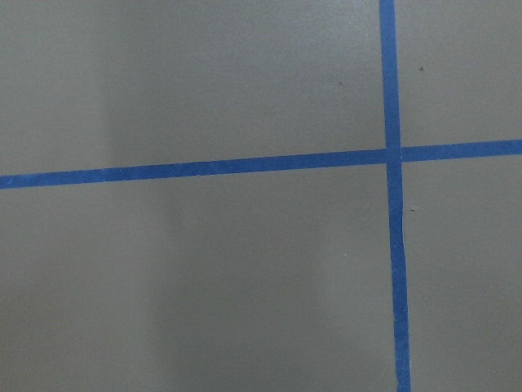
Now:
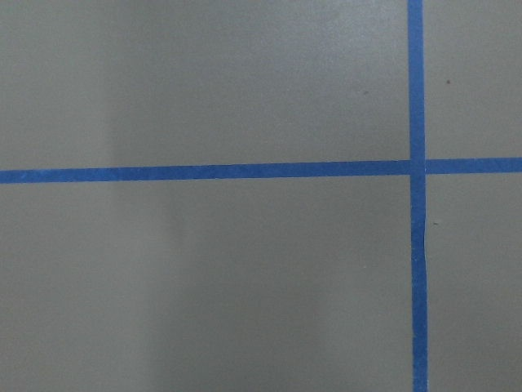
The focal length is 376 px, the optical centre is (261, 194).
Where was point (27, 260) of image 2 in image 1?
[20, 261]
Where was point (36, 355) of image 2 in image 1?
[36, 351]
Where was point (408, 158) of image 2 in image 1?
[384, 146]
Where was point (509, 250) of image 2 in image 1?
[485, 233]
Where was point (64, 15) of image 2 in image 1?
[38, 19]
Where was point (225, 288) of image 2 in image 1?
[212, 281]
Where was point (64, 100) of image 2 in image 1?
[45, 105]
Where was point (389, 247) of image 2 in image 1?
[368, 235]
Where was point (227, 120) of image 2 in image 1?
[205, 117]
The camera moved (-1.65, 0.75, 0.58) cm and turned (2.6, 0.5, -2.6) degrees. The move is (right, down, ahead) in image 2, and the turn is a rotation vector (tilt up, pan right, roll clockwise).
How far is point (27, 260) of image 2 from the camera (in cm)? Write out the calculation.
Same point in image 1: (20, 261)
Lens distortion: small
Without the rotation = (20, 261) rotated by (-2.6, -0.5, 2.6) degrees = (10, 268)
Disparity in x = 10 - 27 = -17 px
Pixels from centre = 10 - 261 = -251 px
Depth = (focal length × move right - pixels from centre × move ahead) / disparity = (376 × (-1.65) - (-251) × 0.58) / (-17) = (-620.4 - (-145.58)) / (-17) = -474.82 / (-17) = 27.9 cm
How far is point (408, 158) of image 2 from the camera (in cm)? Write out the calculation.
Same point in image 1: (384, 146)
Lens distortion: small
Without the rotation = (384, 146) rotated by (-2.6, -0.5, 2.6) degrees = (381, 169)
Disparity in x = 381 - 408 = -27 px
Pixels from centre = 381 - 261 = 120 px
Depth = (focal length × move right - pixels from centre × move ahead) / disparity = (376 × (-1.65) - 120 × 0.58) / (-27) = (-620.4 - 69.6) / (-27) = -690 / (-27) = 25.6 cm
